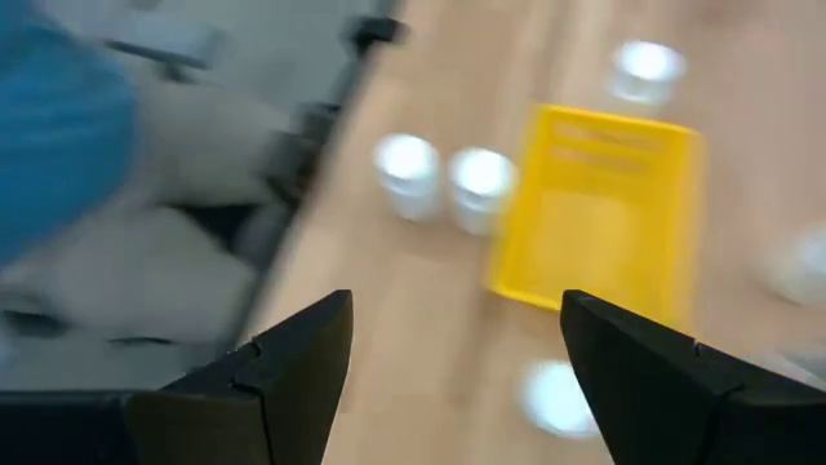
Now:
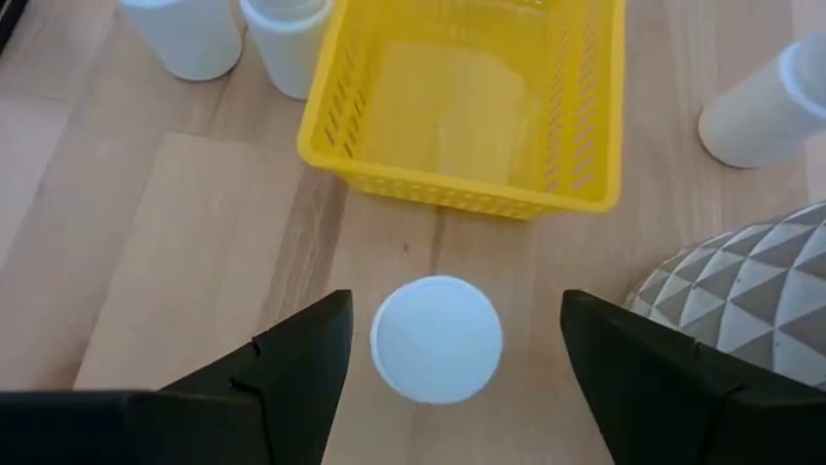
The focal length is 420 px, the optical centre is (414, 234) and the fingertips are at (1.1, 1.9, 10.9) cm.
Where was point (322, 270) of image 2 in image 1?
[480, 347]
